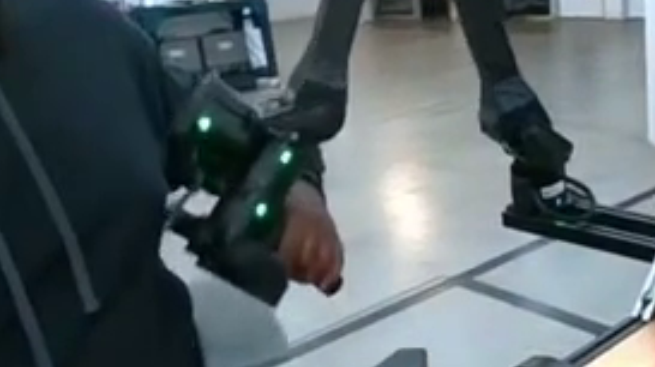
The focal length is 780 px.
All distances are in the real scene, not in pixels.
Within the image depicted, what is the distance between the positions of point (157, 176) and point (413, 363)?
2.256ft

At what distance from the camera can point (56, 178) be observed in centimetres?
68.4

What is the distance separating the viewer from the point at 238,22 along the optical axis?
565.2 centimetres

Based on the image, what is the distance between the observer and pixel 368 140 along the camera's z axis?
5274mm

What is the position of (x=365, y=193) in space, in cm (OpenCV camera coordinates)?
(22.4, 5.7, 426.6)

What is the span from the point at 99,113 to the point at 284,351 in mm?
355

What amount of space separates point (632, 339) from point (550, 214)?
0.282 meters

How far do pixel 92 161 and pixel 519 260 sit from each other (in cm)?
259.0

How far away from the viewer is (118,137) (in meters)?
0.735

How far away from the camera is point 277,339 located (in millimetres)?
939

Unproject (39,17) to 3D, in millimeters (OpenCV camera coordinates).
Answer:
(-231, -134, 712)

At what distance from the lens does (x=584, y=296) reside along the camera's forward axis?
266.5 cm

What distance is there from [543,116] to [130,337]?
1.644 ft

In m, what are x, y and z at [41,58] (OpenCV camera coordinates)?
(-0.226, -0.099, 0.701)

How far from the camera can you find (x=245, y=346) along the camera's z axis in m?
0.920

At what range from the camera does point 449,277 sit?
301.8cm

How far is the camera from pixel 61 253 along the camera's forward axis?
0.684 metres

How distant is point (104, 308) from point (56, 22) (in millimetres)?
245
